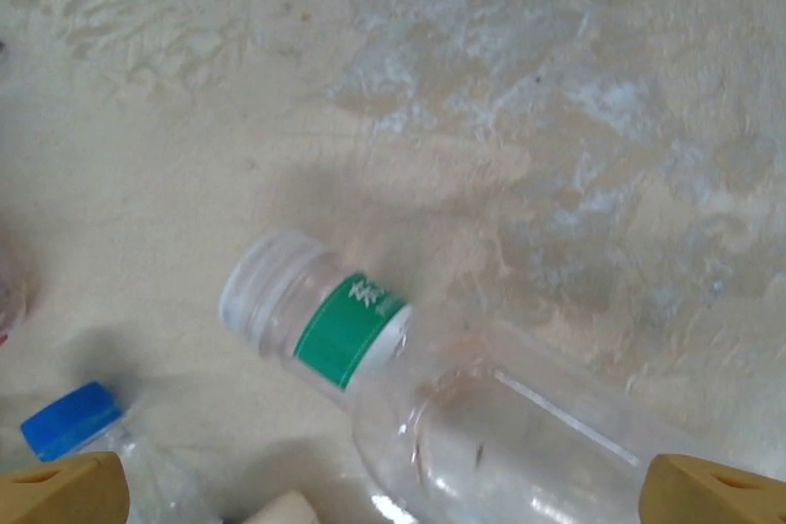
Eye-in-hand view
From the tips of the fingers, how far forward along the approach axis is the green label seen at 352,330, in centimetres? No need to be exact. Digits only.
6
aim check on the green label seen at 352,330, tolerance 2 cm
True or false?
True.
